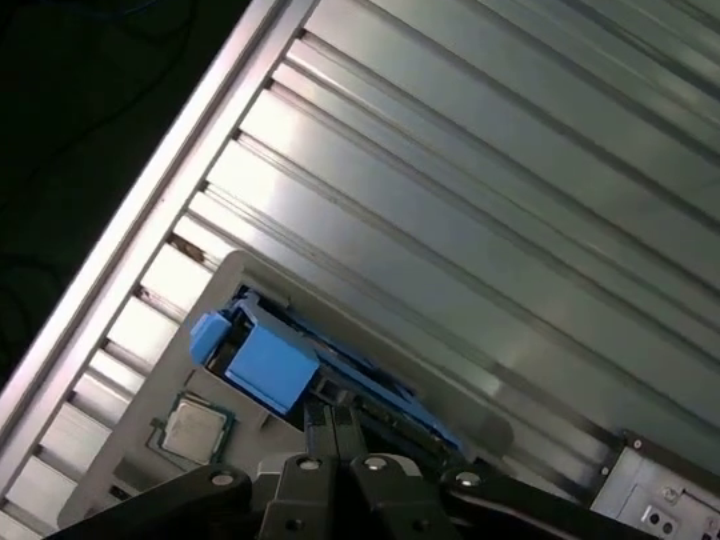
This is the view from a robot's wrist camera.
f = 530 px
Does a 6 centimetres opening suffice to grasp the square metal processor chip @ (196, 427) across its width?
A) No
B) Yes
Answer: B
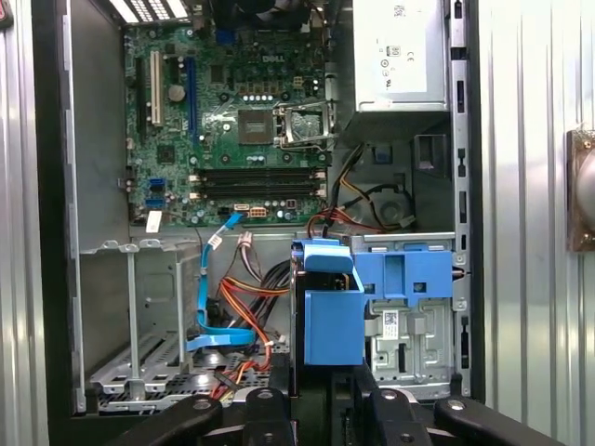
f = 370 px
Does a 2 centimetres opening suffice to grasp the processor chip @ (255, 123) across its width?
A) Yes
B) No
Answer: B
